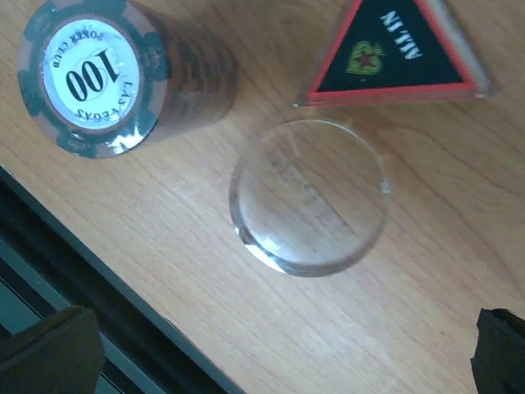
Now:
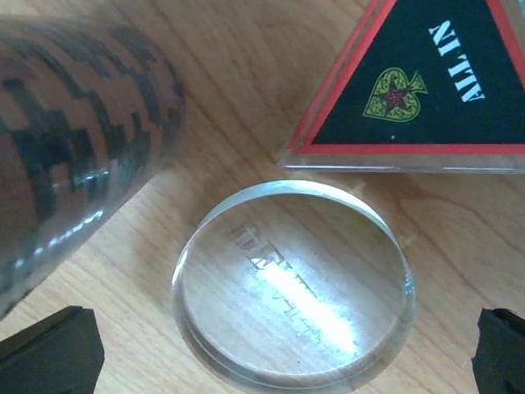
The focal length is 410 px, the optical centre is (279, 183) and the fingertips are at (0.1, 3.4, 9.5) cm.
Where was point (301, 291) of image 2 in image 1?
[315, 196]
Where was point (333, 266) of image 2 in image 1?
[335, 176]
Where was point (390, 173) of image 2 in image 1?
[368, 109]
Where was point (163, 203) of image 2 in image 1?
[222, 141]
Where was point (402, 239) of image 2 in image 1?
[381, 157]
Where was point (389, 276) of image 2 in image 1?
[372, 181]
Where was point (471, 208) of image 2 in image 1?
[424, 132]
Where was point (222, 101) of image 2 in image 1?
[260, 71]
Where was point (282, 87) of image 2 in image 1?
[296, 59]
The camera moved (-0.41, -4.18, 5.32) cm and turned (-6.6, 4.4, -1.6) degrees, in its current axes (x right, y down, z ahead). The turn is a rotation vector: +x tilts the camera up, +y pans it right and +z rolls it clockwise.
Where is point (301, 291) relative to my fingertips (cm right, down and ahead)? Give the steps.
Match in image 1: (315, 196)
Lens distortion: small
Without the rotation = (315, 196) rotated by (6.6, -4.4, 1.6) degrees = (284, 149)
Parallax in y = 149 - 291 = -142 px
Pixels from centre = 149 - 183 = -34 px
Depth = (focal length · move down - pixels from centre · move ahead) / parallax = (410 · (-4.18) - (-34) · 5.32) / (-142) = (-1713.8 - (-180.88)) / (-142) = -1532.92 / (-142) = 10.8 cm
Right of the camera = (x - centre x) · depth / focal length = (301 - 279) · 10.8 / 410 = 0.6 cm
Down from the camera = (y - centre y) · depth / focal length = (291 - 183) · 10.8 / 410 = 2.8 cm
From the fingertips = (right, down, depth) - fingertips = (0.6, 2.8, 10.8) - (0.1, 3.4, 9.5) = (0.5, -0.6, 1.3) cm
Between the fingers? maybe
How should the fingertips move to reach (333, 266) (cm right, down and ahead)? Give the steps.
Match in image 1: (335, 176)
Lens distortion: small
Without the rotation = (335, 176) rotated by (6.6, -4.4, 1.6) degrees = (304, 130)
Parallax in y = 130 - 266 = -136 px
Pixels from centre = 130 - 183 = -53 px
Depth = (focal length · move down - pixels from centre · move ahead) / parallax = (410 · (-4.18) - (-53) · 5.32) / (-136) = (-1713.8 - (-281.96)) / (-136) = -1431.84 / (-136) = 10.5 cm
Right of the camera = (x - centre x) · depth / focal length = (333 - 279) · 10.5 / 410 = 1.4 cm
Down from the camera = (y - centre y) · depth / focal length = (266 - 183) · 10.5 / 410 = 2.1 cm
From the fingertips = (right, down, depth) - fingertips = (1.4, 2.1, 10.5) - (0.1, 3.4, 9.5) = (1.3, -1.3, 1.0) cm
Between the fingers? maybe
